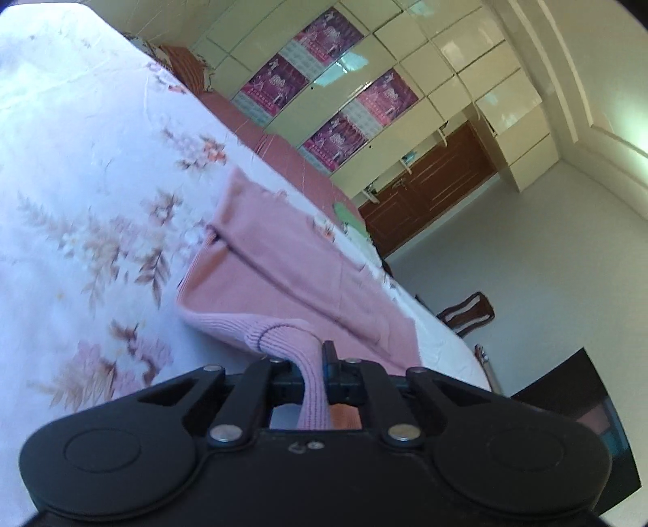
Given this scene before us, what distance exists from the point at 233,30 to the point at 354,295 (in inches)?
94.27

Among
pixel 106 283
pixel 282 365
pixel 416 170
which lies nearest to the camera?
pixel 282 365

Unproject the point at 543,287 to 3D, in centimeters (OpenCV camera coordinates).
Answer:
(205.2, 10.6, 216.8)

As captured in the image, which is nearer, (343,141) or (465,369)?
(465,369)

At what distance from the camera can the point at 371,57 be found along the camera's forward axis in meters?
1.960

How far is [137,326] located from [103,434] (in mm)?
169

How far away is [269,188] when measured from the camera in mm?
539

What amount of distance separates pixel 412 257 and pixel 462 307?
112.3cm

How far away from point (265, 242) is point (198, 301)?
0.171 m

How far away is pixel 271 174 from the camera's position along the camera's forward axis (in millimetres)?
584

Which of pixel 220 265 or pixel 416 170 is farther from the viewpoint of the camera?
pixel 416 170

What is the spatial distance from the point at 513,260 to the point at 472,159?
1313mm

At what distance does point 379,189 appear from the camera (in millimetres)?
3207

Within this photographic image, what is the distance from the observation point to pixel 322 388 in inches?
4.09

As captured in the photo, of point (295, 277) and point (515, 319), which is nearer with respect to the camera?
point (295, 277)

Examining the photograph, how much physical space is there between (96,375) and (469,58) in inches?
120.23

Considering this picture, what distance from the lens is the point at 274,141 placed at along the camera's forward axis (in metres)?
1.775

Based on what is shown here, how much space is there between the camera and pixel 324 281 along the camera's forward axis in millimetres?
478

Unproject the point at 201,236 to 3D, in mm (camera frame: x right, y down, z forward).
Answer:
(-128, -44, 318)

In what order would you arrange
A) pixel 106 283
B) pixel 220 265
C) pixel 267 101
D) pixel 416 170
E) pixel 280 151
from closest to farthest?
pixel 106 283 → pixel 220 265 → pixel 280 151 → pixel 267 101 → pixel 416 170

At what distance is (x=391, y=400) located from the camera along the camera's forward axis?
0.075 m

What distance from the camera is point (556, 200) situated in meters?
2.394

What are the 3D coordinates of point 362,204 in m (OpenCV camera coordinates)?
(0.508, -0.784, 3.248)
